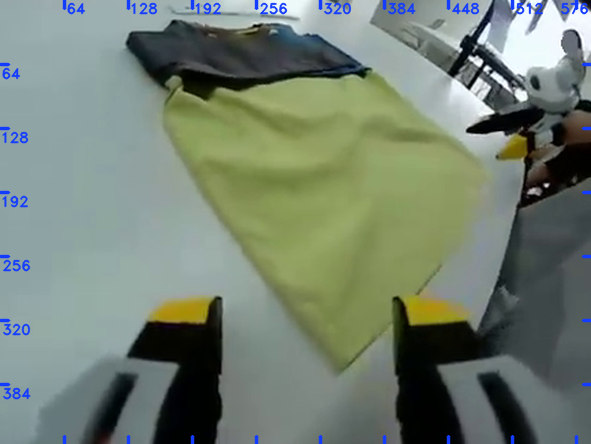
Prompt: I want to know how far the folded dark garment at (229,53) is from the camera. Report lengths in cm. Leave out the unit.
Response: 28.6

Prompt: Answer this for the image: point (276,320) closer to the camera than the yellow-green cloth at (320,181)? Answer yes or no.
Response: yes

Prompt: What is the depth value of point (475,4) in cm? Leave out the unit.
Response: 293.7

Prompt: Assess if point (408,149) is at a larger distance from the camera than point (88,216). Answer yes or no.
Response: yes

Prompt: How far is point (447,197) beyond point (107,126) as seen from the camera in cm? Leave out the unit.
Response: 9.1

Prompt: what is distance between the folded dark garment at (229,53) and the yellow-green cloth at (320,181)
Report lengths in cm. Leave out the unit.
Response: 20.1

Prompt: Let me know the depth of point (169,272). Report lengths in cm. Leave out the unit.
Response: 14.1

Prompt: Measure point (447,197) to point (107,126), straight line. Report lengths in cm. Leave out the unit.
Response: 32.2

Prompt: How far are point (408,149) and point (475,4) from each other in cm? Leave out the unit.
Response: 508.7

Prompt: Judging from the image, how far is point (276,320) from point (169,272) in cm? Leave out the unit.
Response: 6.1

